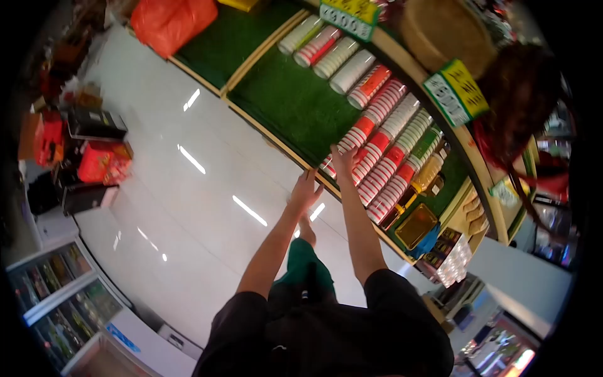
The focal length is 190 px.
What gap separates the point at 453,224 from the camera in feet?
2.899

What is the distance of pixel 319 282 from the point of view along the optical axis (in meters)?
0.599

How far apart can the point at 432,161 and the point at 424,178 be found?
0.083 m

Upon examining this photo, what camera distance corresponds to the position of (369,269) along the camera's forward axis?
0.392 metres

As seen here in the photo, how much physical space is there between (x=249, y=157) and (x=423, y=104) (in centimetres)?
179.4

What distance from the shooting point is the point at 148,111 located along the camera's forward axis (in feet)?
5.954

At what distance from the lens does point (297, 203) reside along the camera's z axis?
0.543 m

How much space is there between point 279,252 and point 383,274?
0.242 m

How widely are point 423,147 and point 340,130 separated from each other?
0.365m

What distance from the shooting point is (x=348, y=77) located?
2.069 ft

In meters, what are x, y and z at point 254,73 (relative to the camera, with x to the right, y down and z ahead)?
(-0.151, -0.477, 0.702)

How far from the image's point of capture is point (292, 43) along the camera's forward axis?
23.54 inches

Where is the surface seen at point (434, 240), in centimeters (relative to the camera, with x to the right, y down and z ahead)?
(70.5, 26.2, 72.7)

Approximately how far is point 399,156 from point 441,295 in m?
2.296

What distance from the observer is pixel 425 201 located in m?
0.763

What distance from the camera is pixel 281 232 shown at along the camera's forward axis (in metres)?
0.486

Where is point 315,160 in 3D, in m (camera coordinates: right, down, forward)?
(0.097, -0.103, 0.746)
